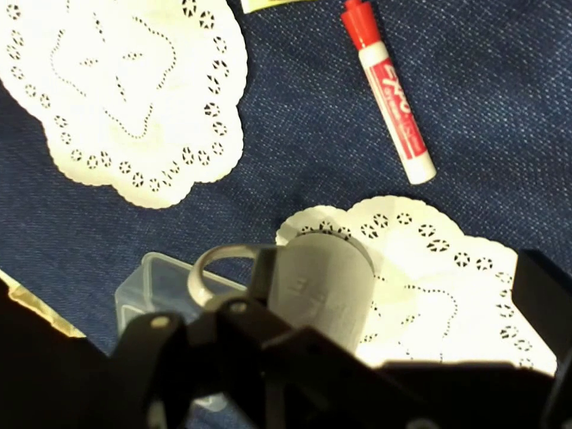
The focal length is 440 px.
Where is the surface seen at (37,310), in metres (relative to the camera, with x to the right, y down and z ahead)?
(-0.438, 0.169, 0.801)

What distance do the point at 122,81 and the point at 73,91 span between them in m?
0.054

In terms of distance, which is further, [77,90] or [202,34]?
[77,90]

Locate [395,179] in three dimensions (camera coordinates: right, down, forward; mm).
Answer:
(76, -24, 296)

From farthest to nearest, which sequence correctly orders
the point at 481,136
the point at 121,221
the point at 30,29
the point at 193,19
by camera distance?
the point at 121,221
the point at 30,29
the point at 193,19
the point at 481,136

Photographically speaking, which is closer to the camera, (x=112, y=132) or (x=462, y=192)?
(x=462, y=192)

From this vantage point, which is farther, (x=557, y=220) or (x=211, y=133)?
(x=211, y=133)

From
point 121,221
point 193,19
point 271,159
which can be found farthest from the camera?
point 121,221

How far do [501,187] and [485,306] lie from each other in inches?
3.62

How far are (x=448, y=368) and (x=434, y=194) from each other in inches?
8.32

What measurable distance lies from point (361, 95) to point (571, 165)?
5.20 inches

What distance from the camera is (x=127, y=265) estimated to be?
460 millimetres

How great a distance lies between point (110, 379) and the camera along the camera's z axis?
9.1cm

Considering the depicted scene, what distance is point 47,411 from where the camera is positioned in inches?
30.26

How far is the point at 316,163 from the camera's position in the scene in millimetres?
315

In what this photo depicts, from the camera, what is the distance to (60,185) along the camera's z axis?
43.9cm

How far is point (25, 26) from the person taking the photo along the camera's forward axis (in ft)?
1.187

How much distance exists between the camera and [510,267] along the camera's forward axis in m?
0.288

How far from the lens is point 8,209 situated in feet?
1.617

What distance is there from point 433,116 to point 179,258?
0.877 feet

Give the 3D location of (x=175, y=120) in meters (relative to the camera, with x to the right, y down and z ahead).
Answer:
(-0.086, -0.074, 0.347)

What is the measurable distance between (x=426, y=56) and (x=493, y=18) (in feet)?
0.129

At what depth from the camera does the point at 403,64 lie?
26.1 centimetres
